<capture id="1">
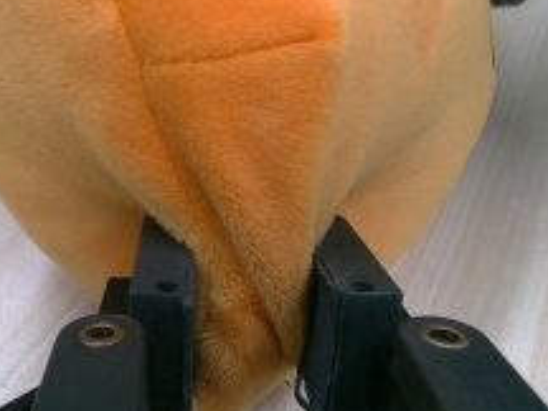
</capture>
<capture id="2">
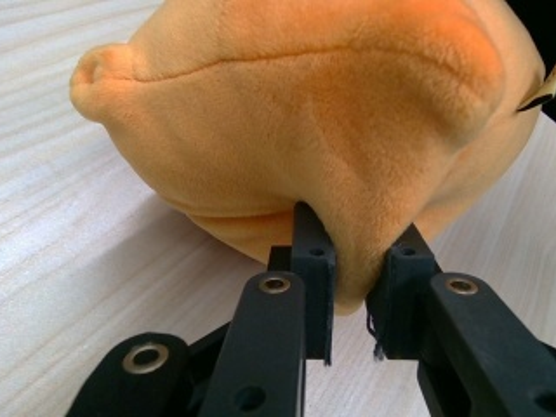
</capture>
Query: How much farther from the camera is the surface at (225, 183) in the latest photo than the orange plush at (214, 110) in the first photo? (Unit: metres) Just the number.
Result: 0.026
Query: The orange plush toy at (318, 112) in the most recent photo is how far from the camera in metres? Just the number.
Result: 0.076
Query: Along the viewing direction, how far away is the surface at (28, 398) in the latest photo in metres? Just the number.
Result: 0.116
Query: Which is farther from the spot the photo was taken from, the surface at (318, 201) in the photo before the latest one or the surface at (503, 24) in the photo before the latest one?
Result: surface at (503, 24) in the photo before the latest one
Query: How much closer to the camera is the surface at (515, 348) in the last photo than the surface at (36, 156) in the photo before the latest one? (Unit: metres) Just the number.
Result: 0.033
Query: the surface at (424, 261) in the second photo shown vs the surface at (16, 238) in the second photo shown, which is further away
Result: surface at (16, 238) in the second photo shown
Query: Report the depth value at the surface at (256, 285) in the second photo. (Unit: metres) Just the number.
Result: 0.072
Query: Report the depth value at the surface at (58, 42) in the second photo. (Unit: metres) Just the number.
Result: 0.193
